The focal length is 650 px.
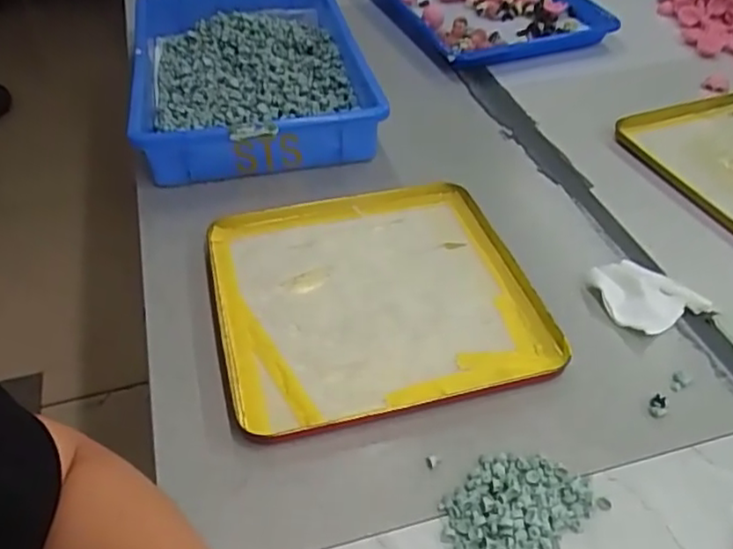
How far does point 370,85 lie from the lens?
0.735 meters

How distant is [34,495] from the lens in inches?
11.87

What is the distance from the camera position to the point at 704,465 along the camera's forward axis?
0.410 m

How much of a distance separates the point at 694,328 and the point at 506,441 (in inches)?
7.55

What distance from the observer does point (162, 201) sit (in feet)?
2.174

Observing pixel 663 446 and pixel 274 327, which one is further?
pixel 274 327

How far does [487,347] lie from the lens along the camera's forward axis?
48.5cm

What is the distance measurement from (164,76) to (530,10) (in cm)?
50.4

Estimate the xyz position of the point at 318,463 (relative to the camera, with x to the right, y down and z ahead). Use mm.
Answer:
(-31, 123, 421)

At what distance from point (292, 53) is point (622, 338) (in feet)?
1.921

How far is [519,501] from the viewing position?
376 millimetres

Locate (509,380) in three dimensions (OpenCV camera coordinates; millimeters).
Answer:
(99, 74, 452)

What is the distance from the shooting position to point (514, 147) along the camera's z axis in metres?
0.716

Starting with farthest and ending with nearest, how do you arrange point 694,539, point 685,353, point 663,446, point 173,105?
point 173,105
point 685,353
point 663,446
point 694,539

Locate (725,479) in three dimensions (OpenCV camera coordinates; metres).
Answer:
(0.225, 0.128, 0.401)

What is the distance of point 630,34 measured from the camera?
2.871 ft

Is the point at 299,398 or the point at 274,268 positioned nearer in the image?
the point at 299,398

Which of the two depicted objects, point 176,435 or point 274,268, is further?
point 274,268

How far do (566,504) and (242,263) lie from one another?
326 mm

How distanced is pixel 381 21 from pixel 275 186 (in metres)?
0.500

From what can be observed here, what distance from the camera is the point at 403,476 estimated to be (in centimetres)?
40.8

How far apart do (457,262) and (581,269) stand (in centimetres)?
10.4

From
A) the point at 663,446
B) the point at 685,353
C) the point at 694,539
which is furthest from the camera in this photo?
the point at 685,353
